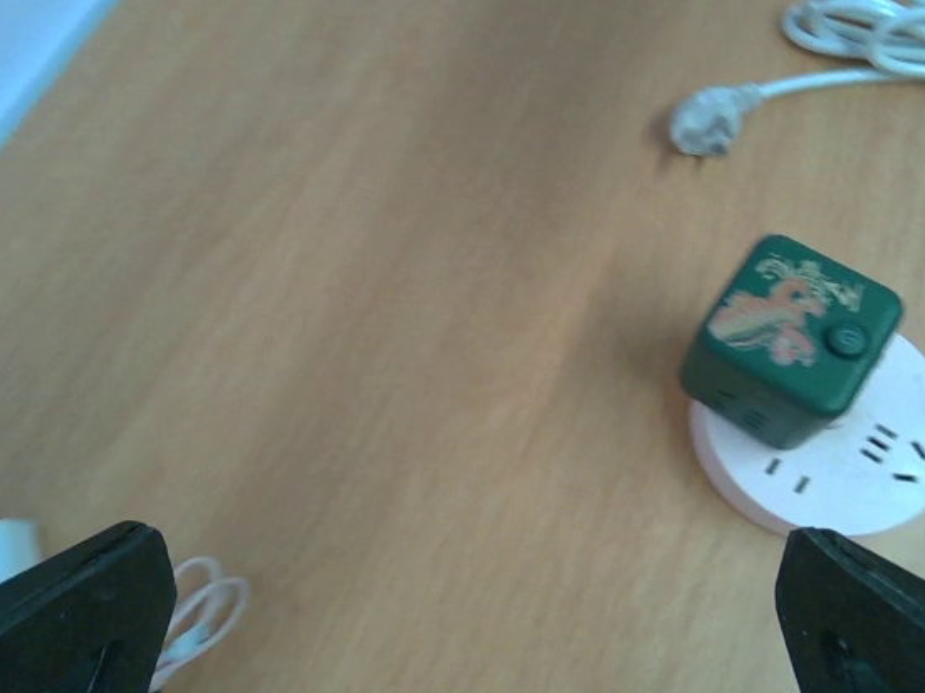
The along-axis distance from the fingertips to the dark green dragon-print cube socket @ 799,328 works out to 13.8 cm.
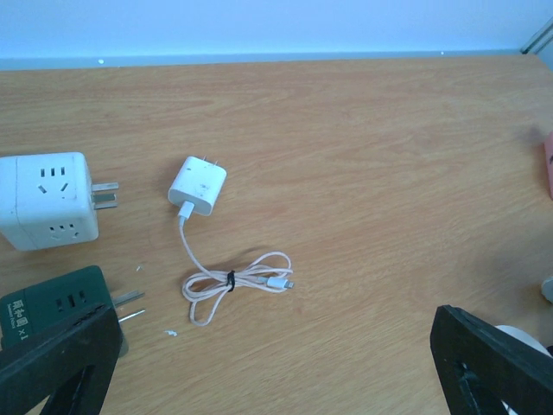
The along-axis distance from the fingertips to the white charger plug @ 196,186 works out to 21.2 cm.
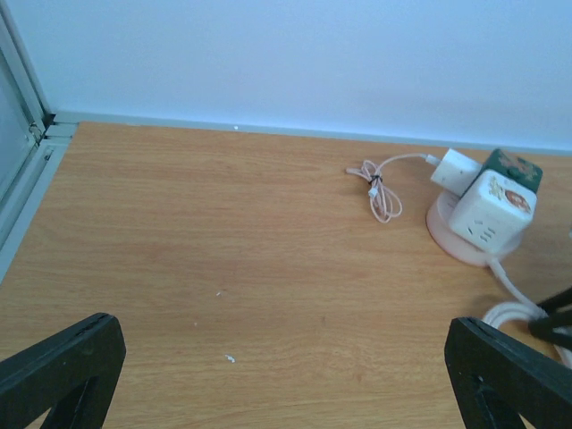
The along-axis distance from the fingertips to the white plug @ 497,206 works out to 23.4 cm.
